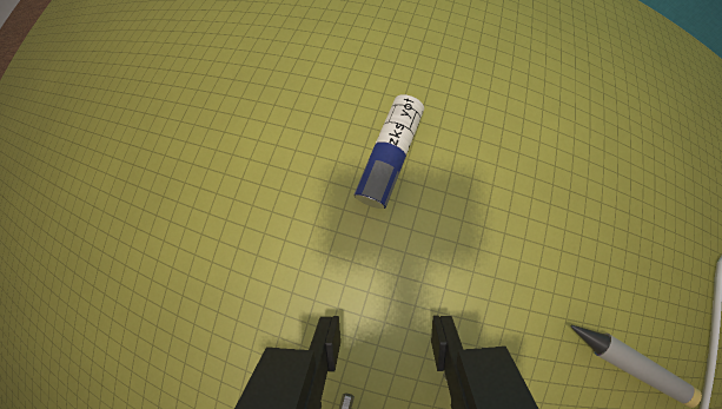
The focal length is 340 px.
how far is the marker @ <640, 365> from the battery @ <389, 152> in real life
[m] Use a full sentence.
The Euclidean distance from the battery @ <389, 152> to the marker @ <640, 365> measures 0.156m.
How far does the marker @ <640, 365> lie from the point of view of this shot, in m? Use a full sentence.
Seen from the camera, the marker @ <640, 365> lies at a depth of 0.107m.
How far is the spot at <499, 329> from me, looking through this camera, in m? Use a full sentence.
Measured from the camera, the spot at <499, 329> is 0.128m away.
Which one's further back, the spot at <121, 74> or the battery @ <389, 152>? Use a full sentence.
Out of the spot at <121, 74> and the battery @ <389, 152>, the one further from the camera is the spot at <121, 74>.
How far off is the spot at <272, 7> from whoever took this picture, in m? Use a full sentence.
Measured from the camera, the spot at <272, 7> is 0.180m away.
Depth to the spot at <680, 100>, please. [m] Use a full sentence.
The scene depth at the spot at <680, 100> is 0.154m.
